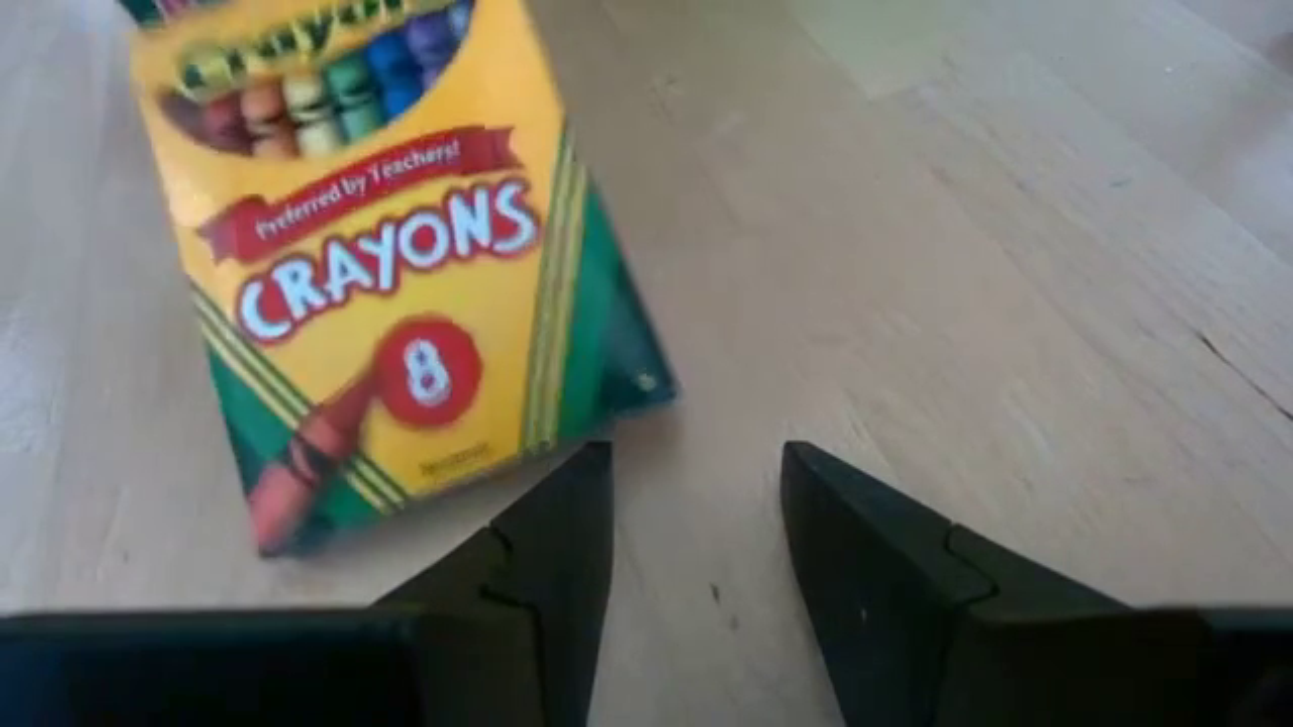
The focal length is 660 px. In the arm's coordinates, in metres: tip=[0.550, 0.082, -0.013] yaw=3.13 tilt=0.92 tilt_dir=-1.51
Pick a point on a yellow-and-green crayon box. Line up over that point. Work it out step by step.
Yellow-and-green crayon box: pixel (364, 263)
Going straight down, the gripper lands at: (707, 474)
Gap right in the picture ≈ -0.048 m
Gap up in the picture ≈ 0.021 m
Picture right, in the arm's axes = (cos(yaw), sin(yaw)) = (cos(3.13), sin(3.13)) = (-1.000, 0.012)
Picture up, in the arm's axes = (-sin(yaw), cos(yaw)) = (-0.012, -1.000)
Move = gap right × picture right + gap up × picture up = -0.048 × (-1.000, 0.012) + 0.021 × (-0.012, -1.000) = (0.048, -0.022) m
New position = tip + move = (0.550, 0.082) + (0.048, -0.022) = (0.598, 0.060) m
Length of the move = √(0.048² + (-0.022)²) = 0.053 m
Already lined up (within 0.02 m)? 0.053 ≥ 0.02, so no
